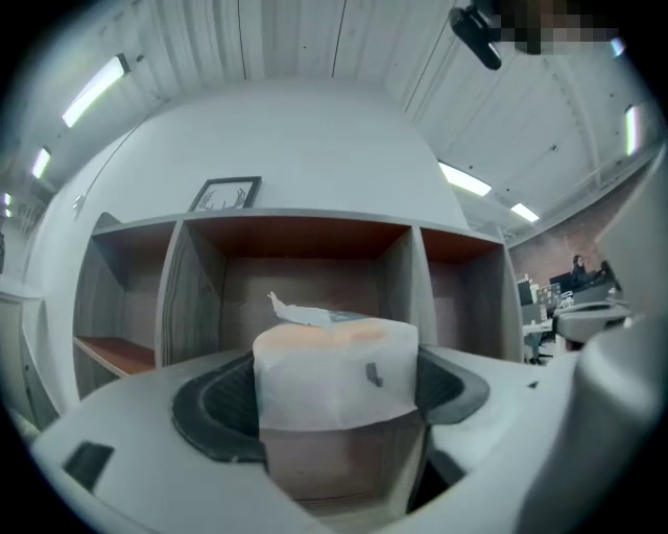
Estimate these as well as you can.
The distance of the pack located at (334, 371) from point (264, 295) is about 23cm.
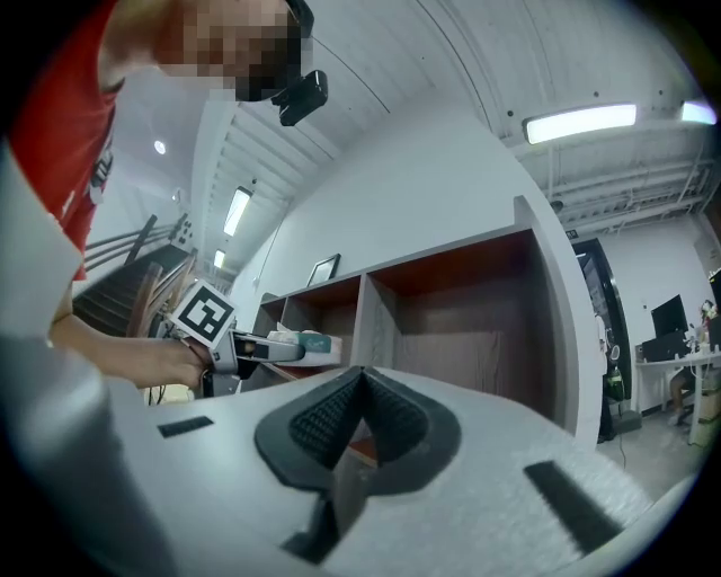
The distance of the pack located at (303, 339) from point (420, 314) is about 22cm.
